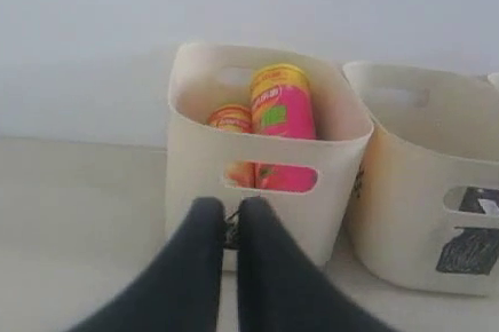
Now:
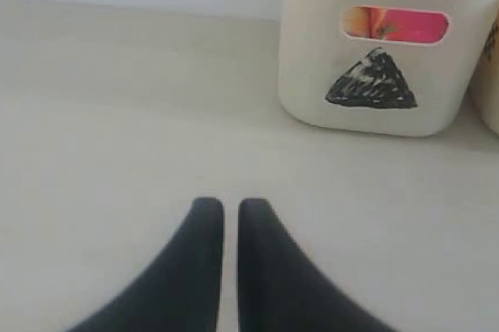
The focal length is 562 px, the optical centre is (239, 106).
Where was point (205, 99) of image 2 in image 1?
[92, 241]
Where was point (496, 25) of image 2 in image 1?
[361, 170]
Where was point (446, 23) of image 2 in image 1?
[316, 175]
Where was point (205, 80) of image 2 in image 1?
[93, 219]
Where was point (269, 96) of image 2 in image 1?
[158, 235]
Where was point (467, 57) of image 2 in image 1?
[337, 203]
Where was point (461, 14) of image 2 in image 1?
[329, 167]
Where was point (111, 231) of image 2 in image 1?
out of view
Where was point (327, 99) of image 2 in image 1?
hidden
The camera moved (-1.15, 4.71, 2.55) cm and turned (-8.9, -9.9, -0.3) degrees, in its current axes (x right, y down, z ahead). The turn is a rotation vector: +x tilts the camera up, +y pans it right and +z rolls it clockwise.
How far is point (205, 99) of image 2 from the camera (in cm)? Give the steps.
Match in image 1: (92, 241)
Lens distortion: small
With the camera's turn undone = (92, 241) rotated by (8.9, 9.9, 0.3) degrees = (194, 148)
Parallax in y = 148 - 99 = 49 px
Pixels from centre = 148 - 106 = 42 px
Depth = (focal length * move down - pixels from centre * move ahead) / parallax = (562 * 4.71 - 42 * 2.55) / 49 = (2647.02 - 107.1) / 49 = 2539.92 / 49 = 51.8 cm
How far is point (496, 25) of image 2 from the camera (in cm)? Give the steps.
Match in image 1: (361, 170)
Lens distortion: small
With the camera's turn undone = (361, 170) rotated by (8.9, 9.9, 0.3) degrees = (467, 84)
Parallax in y = 84 - 25 = 59 px
Pixels from centre = 84 - 106 = -22 px
Depth = (focal length * move down - pixels from centre * move ahead) / parallax = (562 * 4.71 - (-22) * 2.55) / 59 = (2647.02 - (-56.1)) / 59 = 2703.12 / 59 = 45.8 cm
